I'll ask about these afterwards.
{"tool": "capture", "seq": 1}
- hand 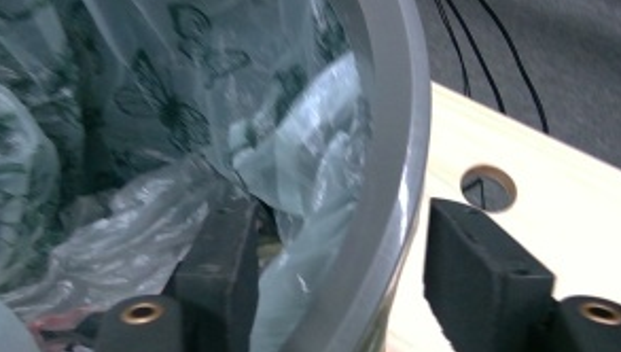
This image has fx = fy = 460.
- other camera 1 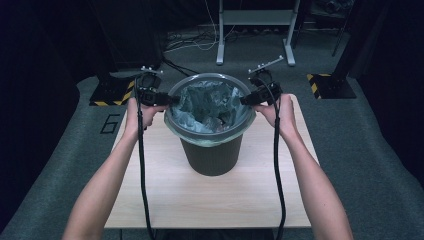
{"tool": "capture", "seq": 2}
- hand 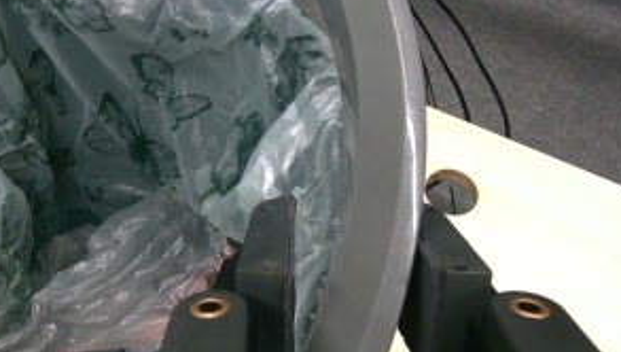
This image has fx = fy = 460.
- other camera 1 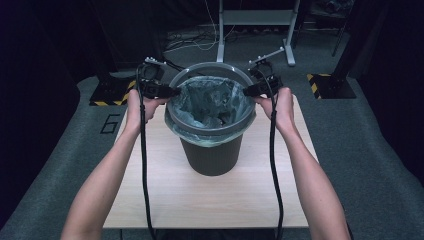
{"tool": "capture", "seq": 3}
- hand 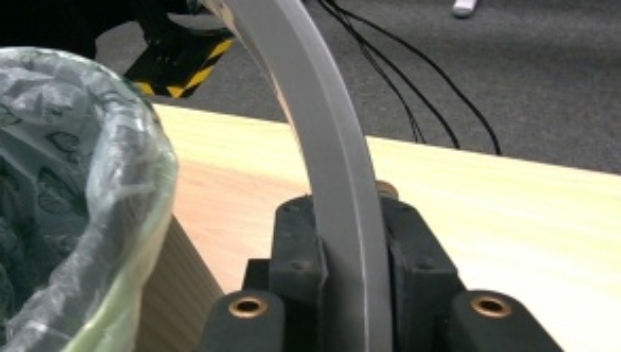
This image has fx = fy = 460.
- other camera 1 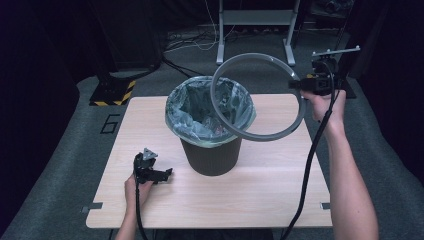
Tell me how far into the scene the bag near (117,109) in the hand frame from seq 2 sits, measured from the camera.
25.4 centimeters
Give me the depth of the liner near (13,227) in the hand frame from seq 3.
35.0 centimeters
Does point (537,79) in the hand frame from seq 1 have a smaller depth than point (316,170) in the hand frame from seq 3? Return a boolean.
false
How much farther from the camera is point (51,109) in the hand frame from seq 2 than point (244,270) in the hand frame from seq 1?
17.0 centimeters
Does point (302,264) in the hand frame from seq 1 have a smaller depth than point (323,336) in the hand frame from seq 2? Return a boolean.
false
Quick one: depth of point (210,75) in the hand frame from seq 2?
20.9 centimeters
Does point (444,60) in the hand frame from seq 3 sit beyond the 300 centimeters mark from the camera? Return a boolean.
false
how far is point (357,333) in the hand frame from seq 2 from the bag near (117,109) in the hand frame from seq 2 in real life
21.9 centimeters
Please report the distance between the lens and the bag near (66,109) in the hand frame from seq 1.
23.1 centimeters
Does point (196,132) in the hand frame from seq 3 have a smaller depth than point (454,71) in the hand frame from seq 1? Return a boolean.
true
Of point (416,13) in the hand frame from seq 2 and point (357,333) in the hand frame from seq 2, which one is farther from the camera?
point (416,13) in the hand frame from seq 2
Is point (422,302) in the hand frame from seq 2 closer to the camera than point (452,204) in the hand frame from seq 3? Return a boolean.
true
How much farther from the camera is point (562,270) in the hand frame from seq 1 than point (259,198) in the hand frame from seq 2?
22.5 centimeters
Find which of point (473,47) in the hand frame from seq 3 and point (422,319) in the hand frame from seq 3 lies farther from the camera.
point (473,47) in the hand frame from seq 3
